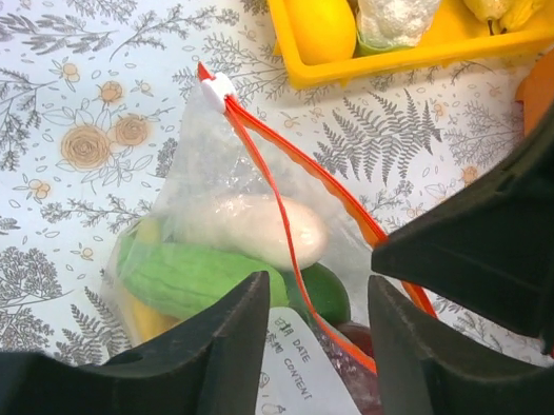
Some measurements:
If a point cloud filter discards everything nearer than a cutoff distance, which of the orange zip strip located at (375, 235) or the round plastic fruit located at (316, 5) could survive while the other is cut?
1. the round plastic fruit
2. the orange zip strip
1
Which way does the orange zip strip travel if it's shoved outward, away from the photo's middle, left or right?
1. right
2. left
1
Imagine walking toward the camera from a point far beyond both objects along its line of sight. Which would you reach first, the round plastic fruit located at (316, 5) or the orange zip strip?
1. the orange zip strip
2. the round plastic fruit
2
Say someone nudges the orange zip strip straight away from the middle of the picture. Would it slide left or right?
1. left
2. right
2
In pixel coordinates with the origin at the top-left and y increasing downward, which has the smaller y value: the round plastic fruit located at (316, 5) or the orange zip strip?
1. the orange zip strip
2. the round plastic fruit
2
